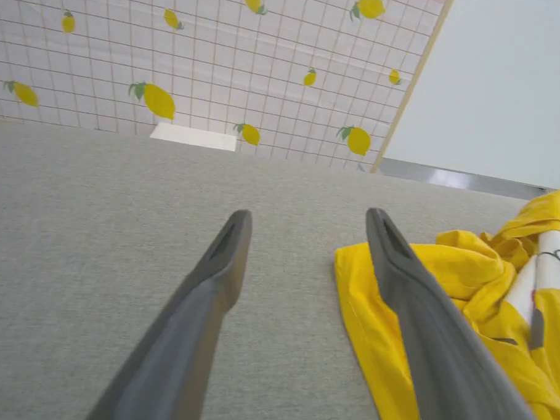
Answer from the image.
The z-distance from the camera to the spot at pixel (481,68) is 98.9cm.
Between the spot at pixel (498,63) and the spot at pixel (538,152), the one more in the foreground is the spot at pixel (498,63).
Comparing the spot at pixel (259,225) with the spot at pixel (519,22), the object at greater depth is the spot at pixel (519,22).
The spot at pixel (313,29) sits 74.1cm from the camera.
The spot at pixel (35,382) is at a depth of 16.3cm.
